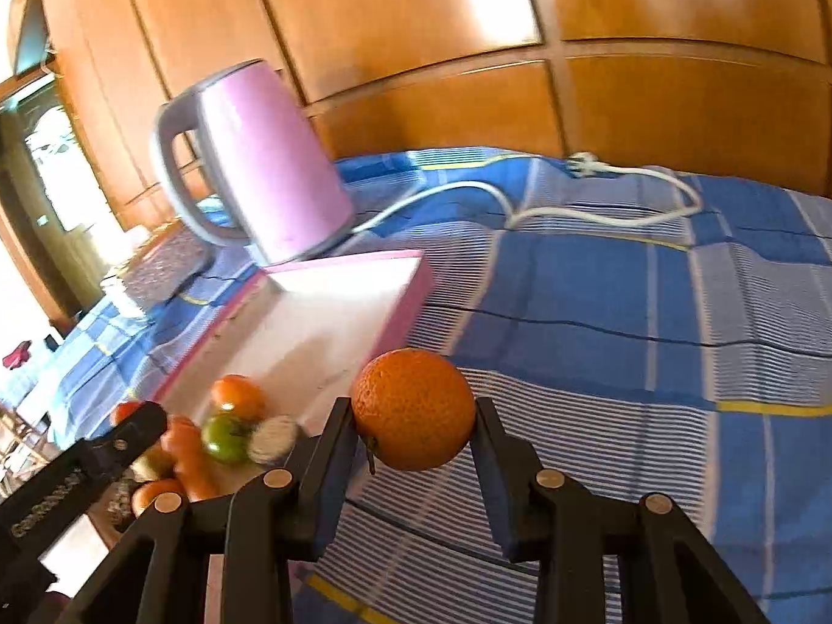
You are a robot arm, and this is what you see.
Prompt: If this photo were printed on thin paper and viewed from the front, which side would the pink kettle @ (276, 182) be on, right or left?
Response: Left

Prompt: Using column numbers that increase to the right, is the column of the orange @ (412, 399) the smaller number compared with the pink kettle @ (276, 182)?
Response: No

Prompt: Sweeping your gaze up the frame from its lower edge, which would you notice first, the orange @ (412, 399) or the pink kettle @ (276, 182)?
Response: The orange

